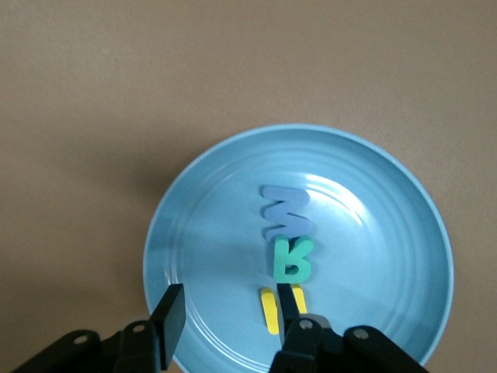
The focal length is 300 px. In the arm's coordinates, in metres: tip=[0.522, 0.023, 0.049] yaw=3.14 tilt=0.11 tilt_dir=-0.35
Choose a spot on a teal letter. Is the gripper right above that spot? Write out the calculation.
Teal letter: at (292, 267)
Going straight down, the gripper lands at: (241, 267)
Error right in the picture: about 0.036 m
Error up in the picture: about -0.001 m
Picture right, in the arm's axes = (cos(yaw), sin(yaw)) = (cos(3.14), sin(3.14)) = (-1.000, 0.002)
Picture up, in the arm's axes = (-sin(yaw), cos(yaw)) = (-0.002, -1.000)
Move = error right * picture right + error up * picture up = 0.036 * (-1.000, 0.002) + (-0.001) * (-0.002, -1.000) = (-0.036, 0.001) m
New position = tip + move = (0.522, 0.023) + (-0.036, 0.001) = (0.486, 0.024) m
Distance to move = sqrt((-0.036)^2 + 0.001^2) = 0.036 m
Lined up (within 0.02 m)? 0.036 >= 0.02, so no
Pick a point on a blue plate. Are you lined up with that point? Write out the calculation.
Blue plate: at (382, 273)
Going straight down, the gripper lands at: (241, 267)
Error right in the picture: about 0.097 m
Error up in the picture: about -0.004 m
Picture right, in the arm's axes = (cos(yaw), sin(yaw)) = (cos(3.14), sin(3.14)) = (-1.000, 0.002)
Picture up, in the arm's axes = (-sin(yaw), cos(yaw)) = (-0.002, -1.000)
Move = error right * picture right + error up * picture up = 0.097 * (-1.000, 0.002) + (-0.004) * (-0.002, -1.000) = (-0.097, 0.004) m
New position = tip + move = (0.522, 0.023) + (-0.097, 0.004) = (0.425, 0.027) m
Distance to move = sqrt((-0.097)^2 + 0.004^2) = 0.097 m
Lined up (within 0.02 m)? 0.097 >= 0.02, so no
